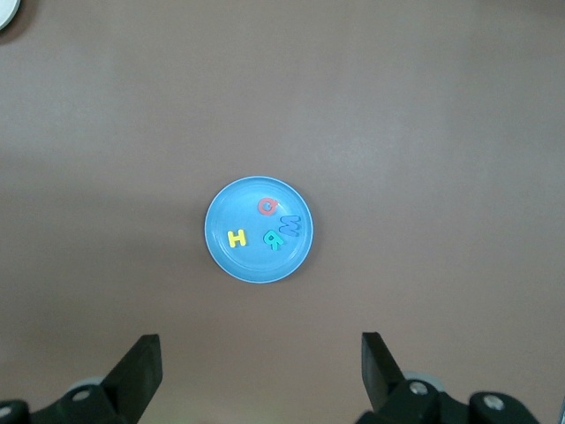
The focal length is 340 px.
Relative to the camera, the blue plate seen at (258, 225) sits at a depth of 641 millimetres.
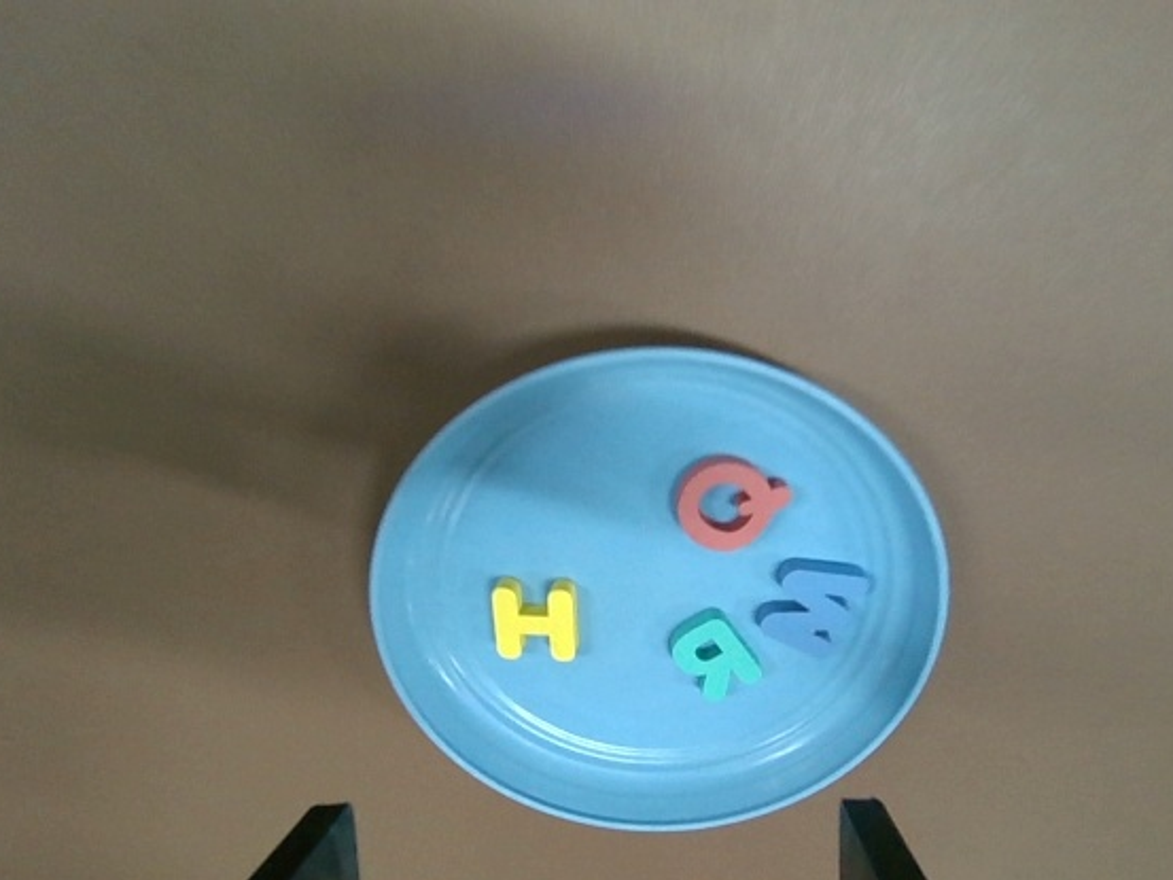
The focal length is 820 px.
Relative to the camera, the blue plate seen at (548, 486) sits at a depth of 281 millimetres.
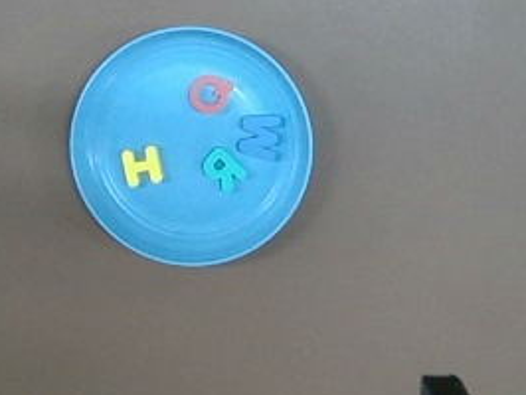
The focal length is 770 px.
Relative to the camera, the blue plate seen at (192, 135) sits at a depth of 641 millimetres.
